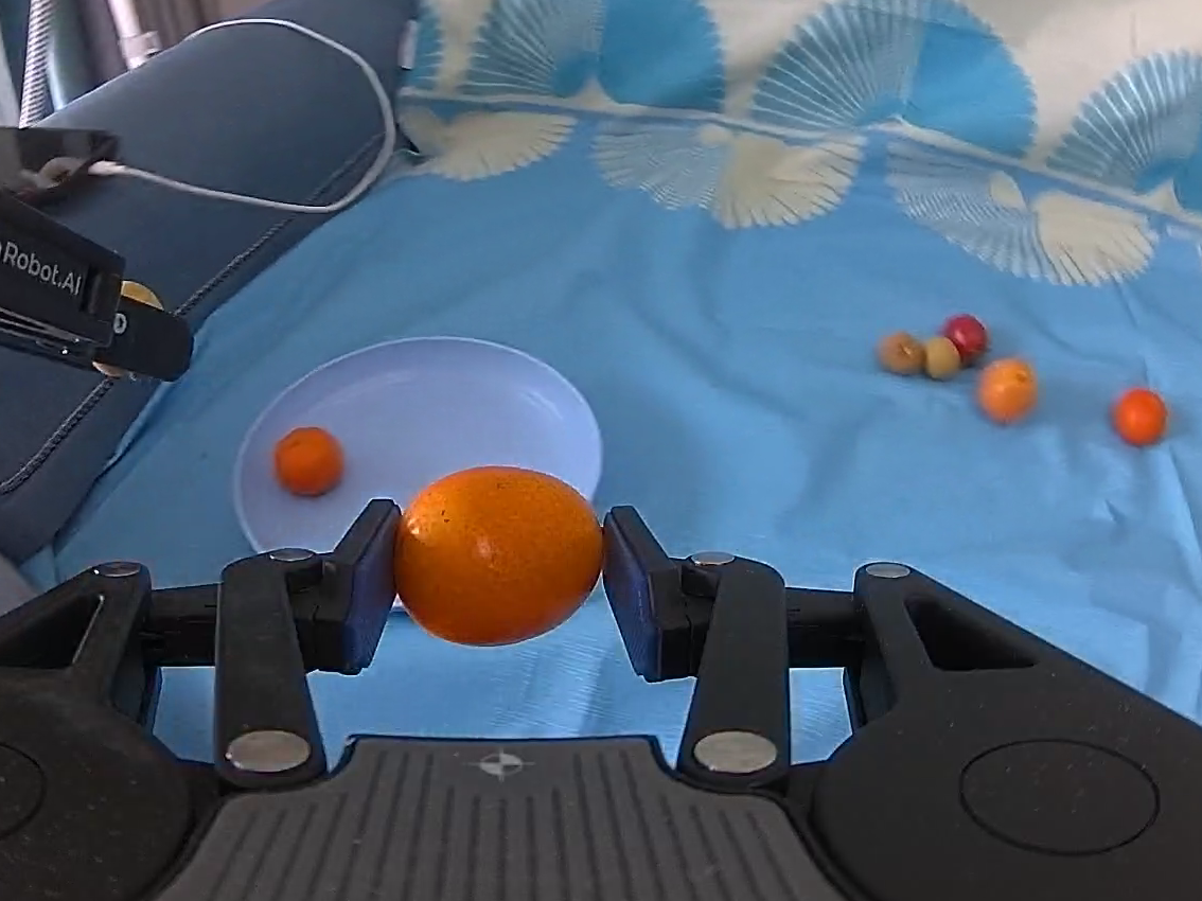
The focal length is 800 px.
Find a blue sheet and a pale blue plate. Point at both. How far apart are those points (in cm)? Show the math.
Blue sheet: at (1050, 535), depth ≈ 33.2 cm
Pale blue plate: at (414, 411), depth ≈ 45.7 cm
Difference in the image plane ≈ 34.1 cm
Depth difference = 45.7 - 33.2 = 12.5 cm
Straight-line distance = sqrt(difference in the image plane^2 + depth difference^2) = sqrt(34.1^2 + 12.5^2) = 36.3 cm
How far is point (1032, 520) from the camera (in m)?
0.346
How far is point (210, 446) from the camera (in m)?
0.453
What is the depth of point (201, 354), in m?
0.526
